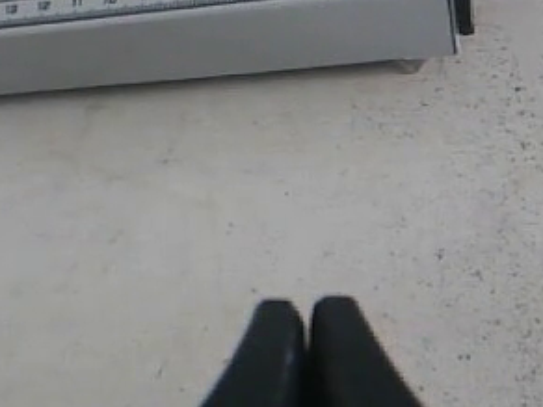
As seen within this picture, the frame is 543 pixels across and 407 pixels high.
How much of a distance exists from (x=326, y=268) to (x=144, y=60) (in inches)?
3.23

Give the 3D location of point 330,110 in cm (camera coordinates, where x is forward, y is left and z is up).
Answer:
(26.6, -1.7, 2.7)

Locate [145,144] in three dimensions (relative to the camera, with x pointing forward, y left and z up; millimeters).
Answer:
(278, 38, 18)

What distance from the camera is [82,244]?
0.269 m

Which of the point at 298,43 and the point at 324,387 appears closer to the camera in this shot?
the point at 324,387

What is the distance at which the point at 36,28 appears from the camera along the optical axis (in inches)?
10.18

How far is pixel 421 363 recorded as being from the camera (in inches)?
8.98

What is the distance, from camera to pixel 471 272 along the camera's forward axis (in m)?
0.234

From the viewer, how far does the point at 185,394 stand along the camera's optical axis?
241 millimetres

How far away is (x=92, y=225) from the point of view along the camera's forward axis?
0.271 metres

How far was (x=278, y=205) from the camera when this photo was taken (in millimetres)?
257

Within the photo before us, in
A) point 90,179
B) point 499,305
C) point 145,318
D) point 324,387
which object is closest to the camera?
point 324,387

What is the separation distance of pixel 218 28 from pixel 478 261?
0.094m

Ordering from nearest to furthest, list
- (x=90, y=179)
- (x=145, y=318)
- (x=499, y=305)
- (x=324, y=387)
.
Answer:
(x=324, y=387), (x=499, y=305), (x=145, y=318), (x=90, y=179)

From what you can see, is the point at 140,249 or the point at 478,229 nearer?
the point at 478,229

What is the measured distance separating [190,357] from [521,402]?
0.276 feet

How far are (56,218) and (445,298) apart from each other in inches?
4.59

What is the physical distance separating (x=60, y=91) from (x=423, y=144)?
4.70 inches

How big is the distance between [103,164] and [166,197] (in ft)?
0.083

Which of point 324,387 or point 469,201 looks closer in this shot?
point 324,387

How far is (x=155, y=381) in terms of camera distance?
245 millimetres

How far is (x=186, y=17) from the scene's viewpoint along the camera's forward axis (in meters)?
0.249

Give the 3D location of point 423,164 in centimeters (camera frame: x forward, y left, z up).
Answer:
(25.1, -4.2, 1.1)
